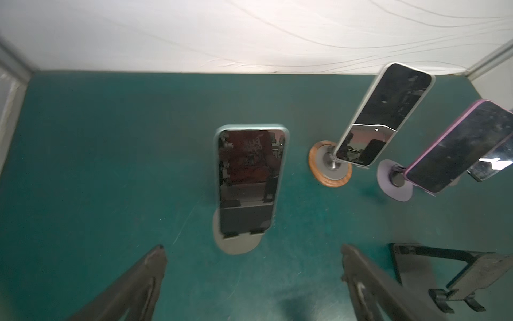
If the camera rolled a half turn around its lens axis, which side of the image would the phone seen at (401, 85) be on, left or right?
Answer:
left
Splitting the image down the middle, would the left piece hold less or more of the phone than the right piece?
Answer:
less
